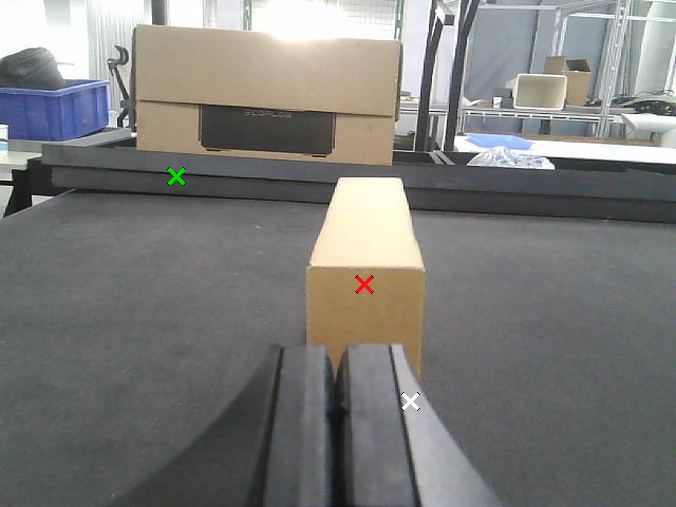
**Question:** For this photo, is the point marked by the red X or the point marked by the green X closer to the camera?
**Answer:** the point marked by the red X

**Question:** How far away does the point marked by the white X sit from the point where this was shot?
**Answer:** 95 mm

